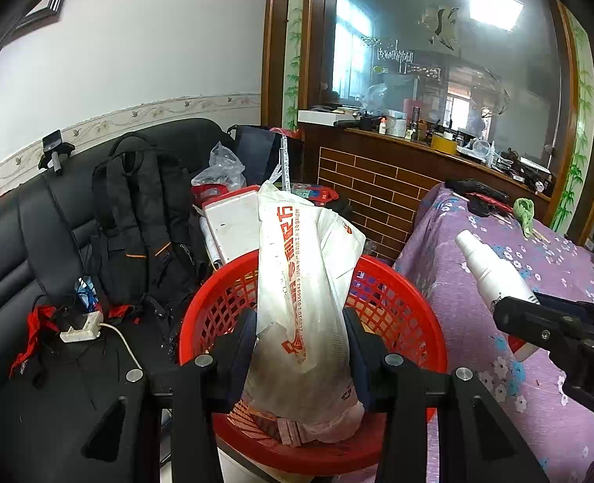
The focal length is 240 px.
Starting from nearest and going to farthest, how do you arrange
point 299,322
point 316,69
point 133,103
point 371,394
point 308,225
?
point 371,394 < point 299,322 < point 308,225 < point 133,103 < point 316,69

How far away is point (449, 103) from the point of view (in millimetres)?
765

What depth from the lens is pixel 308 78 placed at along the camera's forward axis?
0.976 metres

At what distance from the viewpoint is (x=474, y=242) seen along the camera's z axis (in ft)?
0.432

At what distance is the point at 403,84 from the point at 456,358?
1138 mm

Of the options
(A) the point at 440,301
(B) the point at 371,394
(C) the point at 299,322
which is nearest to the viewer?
(B) the point at 371,394

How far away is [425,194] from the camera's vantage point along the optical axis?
0.841 m

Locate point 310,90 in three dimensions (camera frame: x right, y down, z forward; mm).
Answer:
(65, -747, 1019)

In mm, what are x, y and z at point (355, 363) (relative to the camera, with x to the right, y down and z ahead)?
(23, 48, 84)

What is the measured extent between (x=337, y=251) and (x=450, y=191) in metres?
0.613

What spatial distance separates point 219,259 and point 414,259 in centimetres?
50.0

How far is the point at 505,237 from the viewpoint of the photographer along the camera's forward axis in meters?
0.390

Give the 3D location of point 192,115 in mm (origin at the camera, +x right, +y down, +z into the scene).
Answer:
(-559, -679, 1077)

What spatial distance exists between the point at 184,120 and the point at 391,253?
116.2 cm

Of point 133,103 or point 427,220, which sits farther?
point 133,103

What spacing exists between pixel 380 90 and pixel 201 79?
0.934m

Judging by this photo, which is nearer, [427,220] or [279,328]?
[279,328]

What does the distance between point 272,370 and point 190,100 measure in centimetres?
135.8

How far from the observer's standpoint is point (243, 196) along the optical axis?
0.806 metres

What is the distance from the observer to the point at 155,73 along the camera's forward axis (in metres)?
0.797

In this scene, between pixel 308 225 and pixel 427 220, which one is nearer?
pixel 308 225

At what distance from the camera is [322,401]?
8.3 centimetres

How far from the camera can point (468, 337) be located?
0.189 m
